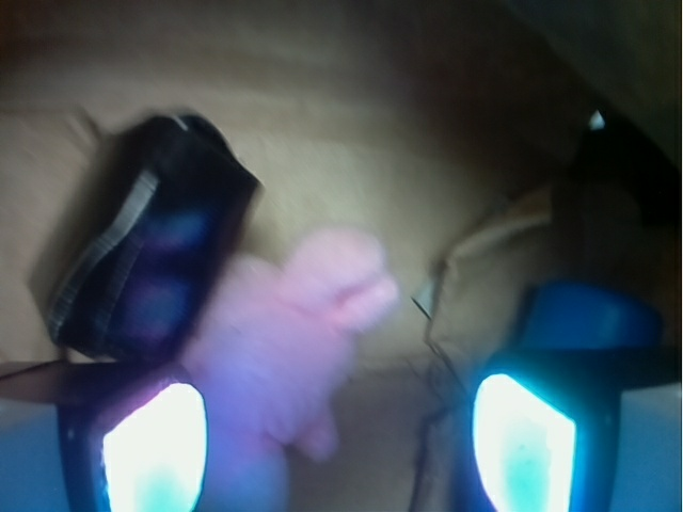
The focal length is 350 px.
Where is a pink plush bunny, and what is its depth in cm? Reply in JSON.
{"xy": [271, 351], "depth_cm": 7.6}
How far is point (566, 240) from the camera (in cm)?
11.0
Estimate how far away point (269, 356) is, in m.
0.076
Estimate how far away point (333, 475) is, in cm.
10.2
